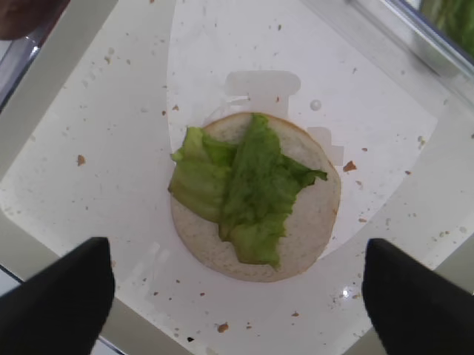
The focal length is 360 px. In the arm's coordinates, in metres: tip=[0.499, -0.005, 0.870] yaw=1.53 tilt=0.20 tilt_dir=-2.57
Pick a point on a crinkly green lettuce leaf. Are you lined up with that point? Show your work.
Crinkly green lettuce leaf: at (241, 188)
Spot straight below the gripper: (252, 201)
Gap right in the picture ~ -0.006 m
Gap up in the picture ~ 0.007 m
Picture right, in the arm's axes = (cos(yaw), sin(yaw)) = (cos(1.53), sin(1.53)) = (0.041, 0.999)
Picture up, in the arm's axes = (-sin(yaw), cos(yaw)) = (-0.999, 0.041)
Move = gap right * picture right + gap up * picture up = -0.006 * (0.041, 0.999) + 0.007 * (-0.999, 0.041) = (-0.007, -0.006) m
Goal = tip + move = (0.499, -0.005) + (-0.007, -0.006) = (0.492, -0.011) m
Length of the move = sqrt((-0.007)**2 + (-0.006)**2) = 0.009 m
Lined up (within 0.02 m)? 0.009 < 0.02, so yes
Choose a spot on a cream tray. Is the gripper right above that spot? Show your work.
Cream tray: at (96, 133)
Spot straight below the gripper: (252, 201)
Gap right in the picture ~ -0.093 m
Gap up in the picture ~ 0.031 m
Picture right, in the arm's axes = (cos(yaw), sin(yaw)) = (cos(1.53), sin(1.53)) = (0.041, 0.999)
Picture up, in the arm's axes = (-sin(yaw), cos(yaw)) = (-0.999, 0.041)
Move = gap right * picture right + gap up * picture up = -0.093 * (0.041, 0.999) + 0.031 * (-0.999, 0.041) = (-0.035, -0.092) m
Goal = tip + move = (0.499, -0.005) + (-0.035, -0.092) = (0.464, -0.097) m
Length of the move = sqrt((-0.035)**2 + (-0.092)**2) = 0.098 m
Lined up (within 0.02 m)? 0.098 >= 0.02, so no
